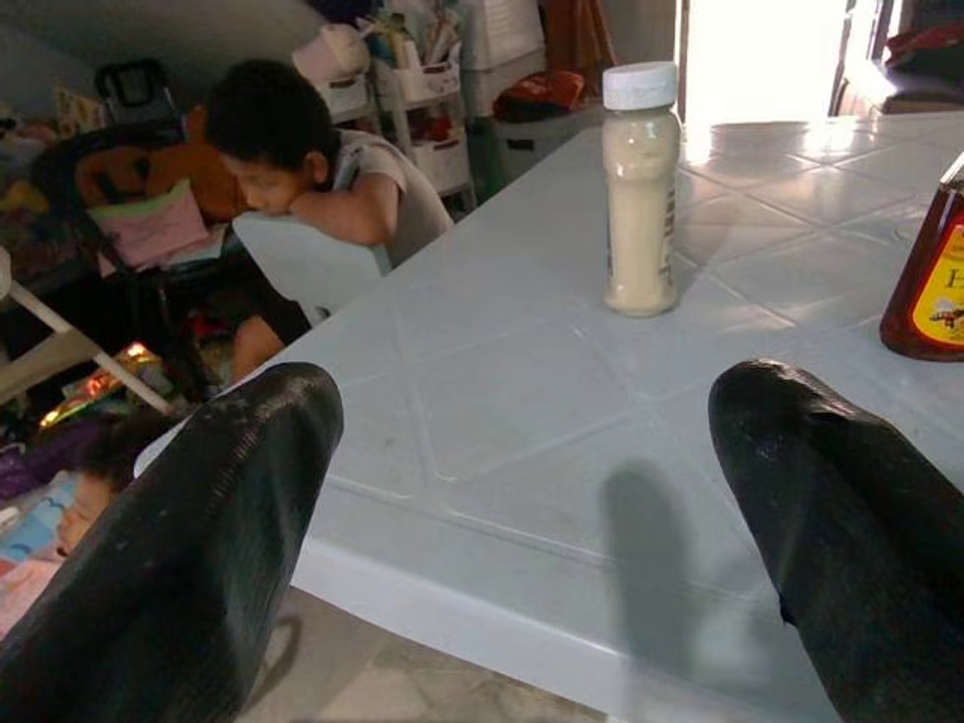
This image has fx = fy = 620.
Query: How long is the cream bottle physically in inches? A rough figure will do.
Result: Around 5in.
